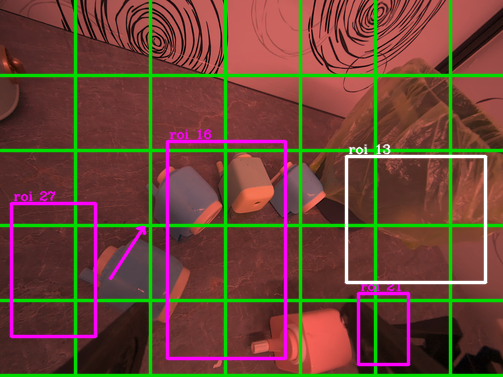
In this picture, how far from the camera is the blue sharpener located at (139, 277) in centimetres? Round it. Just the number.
18

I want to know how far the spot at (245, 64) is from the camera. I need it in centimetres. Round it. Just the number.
54

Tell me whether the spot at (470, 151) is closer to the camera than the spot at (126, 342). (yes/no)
No

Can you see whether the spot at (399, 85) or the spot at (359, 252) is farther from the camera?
spot at (359, 252)

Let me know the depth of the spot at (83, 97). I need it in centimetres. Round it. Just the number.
33

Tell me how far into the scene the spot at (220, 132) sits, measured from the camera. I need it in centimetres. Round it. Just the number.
43

